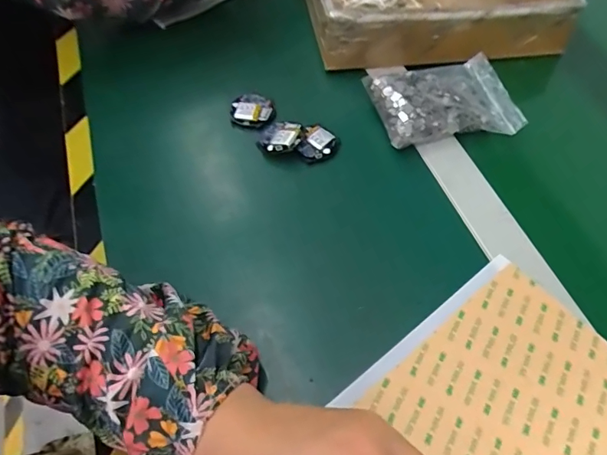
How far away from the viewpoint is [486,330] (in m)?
0.316

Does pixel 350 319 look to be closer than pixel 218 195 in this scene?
No

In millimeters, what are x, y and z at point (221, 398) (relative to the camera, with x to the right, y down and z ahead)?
(-42, 89, 235)

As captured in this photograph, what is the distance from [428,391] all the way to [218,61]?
51.5 centimetres

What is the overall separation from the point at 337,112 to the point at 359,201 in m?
0.110

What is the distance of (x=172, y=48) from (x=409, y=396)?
506 millimetres

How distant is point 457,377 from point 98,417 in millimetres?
222

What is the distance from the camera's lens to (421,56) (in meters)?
0.497

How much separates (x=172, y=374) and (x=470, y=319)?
0.685 ft

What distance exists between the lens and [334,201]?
0.458 metres

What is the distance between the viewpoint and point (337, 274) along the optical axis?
513mm

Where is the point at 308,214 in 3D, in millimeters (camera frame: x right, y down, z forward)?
(7, -13, 467)

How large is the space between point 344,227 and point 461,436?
9.84 inches

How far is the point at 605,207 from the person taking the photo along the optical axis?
1.659 ft

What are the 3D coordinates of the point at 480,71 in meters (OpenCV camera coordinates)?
(0.184, -0.161, 0.462)

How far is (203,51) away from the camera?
2.044 feet

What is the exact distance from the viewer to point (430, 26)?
0.462 m

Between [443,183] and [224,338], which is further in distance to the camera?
[443,183]

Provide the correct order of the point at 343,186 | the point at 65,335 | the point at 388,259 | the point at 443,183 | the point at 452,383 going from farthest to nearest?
the point at 388,259 > the point at 343,186 > the point at 443,183 > the point at 452,383 > the point at 65,335

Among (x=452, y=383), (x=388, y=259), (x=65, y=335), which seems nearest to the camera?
(x=65, y=335)

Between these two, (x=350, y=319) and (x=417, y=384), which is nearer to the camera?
(x=417, y=384)

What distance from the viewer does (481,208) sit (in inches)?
15.01

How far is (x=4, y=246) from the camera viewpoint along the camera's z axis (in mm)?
278
